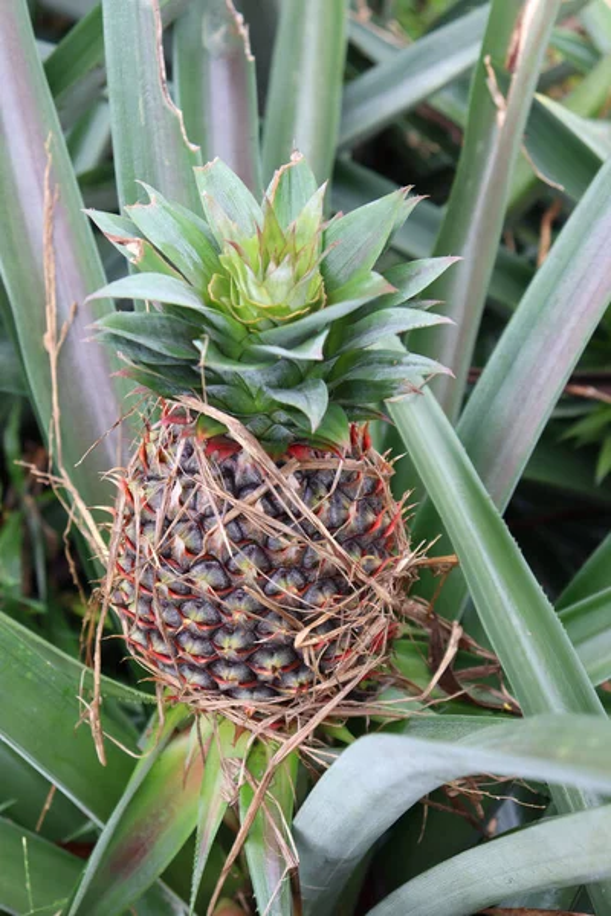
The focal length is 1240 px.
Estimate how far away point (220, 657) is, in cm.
54.3
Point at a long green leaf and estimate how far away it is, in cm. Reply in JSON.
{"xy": [494, 567], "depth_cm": 54.8}
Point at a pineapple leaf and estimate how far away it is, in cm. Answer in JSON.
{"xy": [327, 313], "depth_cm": 48.9}
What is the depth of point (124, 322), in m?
0.51
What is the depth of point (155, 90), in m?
0.64
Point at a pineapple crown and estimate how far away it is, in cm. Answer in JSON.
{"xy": [269, 304], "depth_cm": 49.7}
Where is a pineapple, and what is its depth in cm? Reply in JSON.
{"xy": [260, 438], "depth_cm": 53.3}
